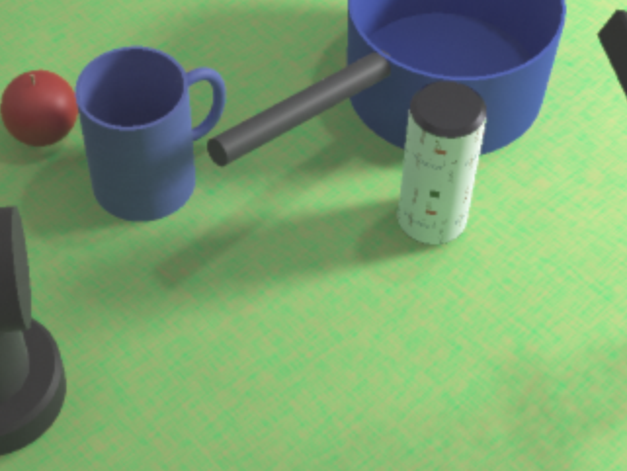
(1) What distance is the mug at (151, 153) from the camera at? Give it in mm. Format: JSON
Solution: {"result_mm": 966}
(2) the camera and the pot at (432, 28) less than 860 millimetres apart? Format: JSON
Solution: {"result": false}
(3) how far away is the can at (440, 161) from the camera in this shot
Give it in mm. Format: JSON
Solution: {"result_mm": 936}
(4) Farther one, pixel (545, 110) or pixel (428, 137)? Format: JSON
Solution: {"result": "pixel (545, 110)"}
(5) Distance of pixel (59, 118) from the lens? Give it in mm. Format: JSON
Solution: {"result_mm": 1037}
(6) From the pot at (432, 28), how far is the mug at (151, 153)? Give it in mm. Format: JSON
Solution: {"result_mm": 314}
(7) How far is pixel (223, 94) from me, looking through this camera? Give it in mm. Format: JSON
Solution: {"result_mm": 1026}
